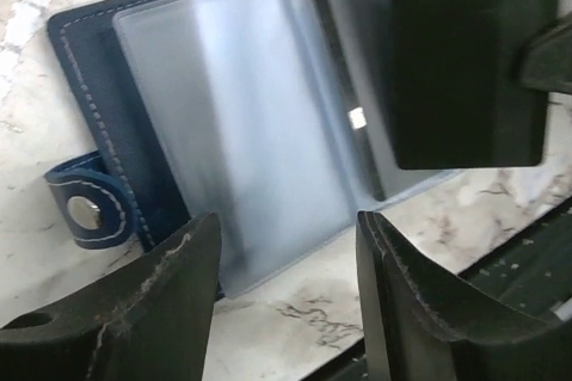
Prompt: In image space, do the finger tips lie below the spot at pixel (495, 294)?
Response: no

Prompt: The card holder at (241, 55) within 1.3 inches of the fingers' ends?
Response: no

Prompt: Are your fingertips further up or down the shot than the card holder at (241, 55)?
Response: down

